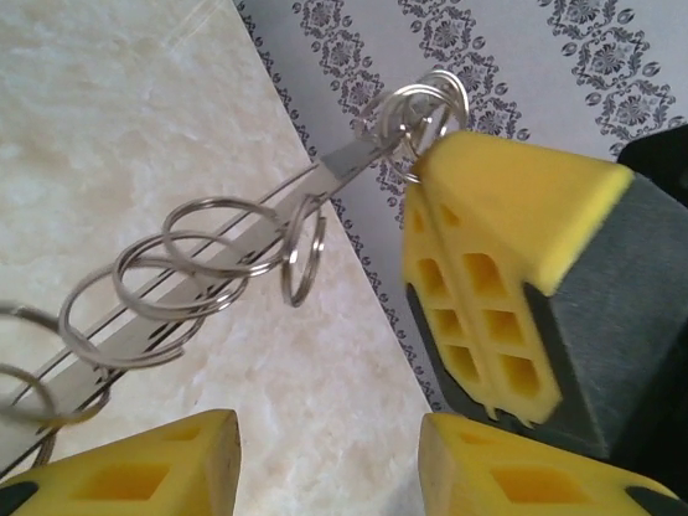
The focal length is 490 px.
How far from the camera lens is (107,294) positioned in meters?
0.36

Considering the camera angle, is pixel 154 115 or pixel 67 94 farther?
pixel 154 115

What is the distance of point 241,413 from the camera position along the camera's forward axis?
0.41 meters

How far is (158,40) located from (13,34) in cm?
15.1

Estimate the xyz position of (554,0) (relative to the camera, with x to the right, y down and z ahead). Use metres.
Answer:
(0.225, -0.275, 0.523)

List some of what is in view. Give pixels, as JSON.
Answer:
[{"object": "keyring", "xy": [89, 347]}, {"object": "keys", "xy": [205, 254]}]

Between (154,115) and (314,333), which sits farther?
(314,333)

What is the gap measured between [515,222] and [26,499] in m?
0.09

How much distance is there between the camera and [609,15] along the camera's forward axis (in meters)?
0.50

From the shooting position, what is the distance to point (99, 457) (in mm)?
71

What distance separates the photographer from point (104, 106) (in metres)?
0.41

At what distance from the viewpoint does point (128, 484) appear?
0.238ft

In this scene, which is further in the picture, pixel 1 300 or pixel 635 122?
pixel 635 122

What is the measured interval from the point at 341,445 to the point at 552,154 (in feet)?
1.46

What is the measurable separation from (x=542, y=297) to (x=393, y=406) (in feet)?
1.71

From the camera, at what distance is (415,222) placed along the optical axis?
0.12 meters

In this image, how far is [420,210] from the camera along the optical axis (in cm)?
11.2

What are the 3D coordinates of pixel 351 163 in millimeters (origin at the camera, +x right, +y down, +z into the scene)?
(2, -21, 108)
